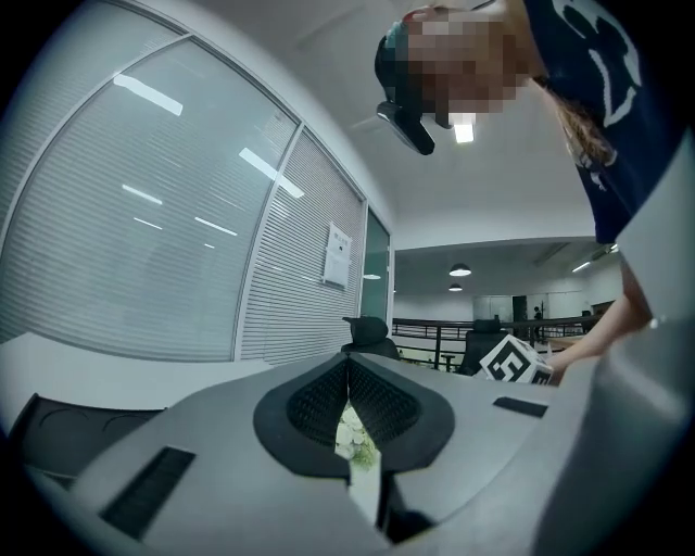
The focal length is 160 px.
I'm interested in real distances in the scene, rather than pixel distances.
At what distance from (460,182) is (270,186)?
10.234 feet

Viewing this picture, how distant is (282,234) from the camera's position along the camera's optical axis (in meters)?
0.90

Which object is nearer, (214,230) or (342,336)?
(214,230)

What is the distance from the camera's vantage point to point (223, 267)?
24.54 inches

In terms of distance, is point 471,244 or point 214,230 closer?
point 214,230

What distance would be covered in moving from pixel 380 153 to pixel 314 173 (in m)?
1.65

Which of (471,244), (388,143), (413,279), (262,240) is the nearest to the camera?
(262,240)

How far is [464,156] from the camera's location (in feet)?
6.21

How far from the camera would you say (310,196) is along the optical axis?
108.6cm

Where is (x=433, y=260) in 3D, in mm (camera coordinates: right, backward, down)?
(2531, -4515, -476)

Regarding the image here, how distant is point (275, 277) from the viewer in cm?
85.1

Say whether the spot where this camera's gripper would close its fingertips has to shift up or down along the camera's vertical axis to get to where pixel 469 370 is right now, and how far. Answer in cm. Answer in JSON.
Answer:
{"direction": "down", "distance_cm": 98.4}

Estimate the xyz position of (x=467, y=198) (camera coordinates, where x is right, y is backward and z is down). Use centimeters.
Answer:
(201.4, -226.1, -131.9)

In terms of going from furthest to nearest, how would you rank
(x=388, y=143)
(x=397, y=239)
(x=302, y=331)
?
(x=397, y=239) → (x=388, y=143) → (x=302, y=331)

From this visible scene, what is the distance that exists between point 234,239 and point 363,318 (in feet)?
2.54

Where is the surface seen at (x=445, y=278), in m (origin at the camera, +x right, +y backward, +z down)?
(2.925, -4.498, 0.072)

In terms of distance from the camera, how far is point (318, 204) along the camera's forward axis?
116.4 cm

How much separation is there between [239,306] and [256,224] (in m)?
0.42

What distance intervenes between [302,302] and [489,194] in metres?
3.23

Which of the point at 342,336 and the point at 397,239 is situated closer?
the point at 342,336

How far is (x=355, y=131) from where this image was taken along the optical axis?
1645 millimetres

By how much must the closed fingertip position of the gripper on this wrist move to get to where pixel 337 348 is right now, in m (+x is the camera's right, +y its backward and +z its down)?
(-0.099, -1.195, 0.549)

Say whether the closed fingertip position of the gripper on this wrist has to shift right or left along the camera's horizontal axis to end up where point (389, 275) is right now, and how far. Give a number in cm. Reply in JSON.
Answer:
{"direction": "right", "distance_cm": 64.5}

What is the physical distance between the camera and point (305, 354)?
1.01 meters

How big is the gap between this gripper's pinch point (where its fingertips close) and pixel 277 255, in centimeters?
87.0

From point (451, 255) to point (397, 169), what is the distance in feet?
10.16

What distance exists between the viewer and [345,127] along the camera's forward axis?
1540 millimetres
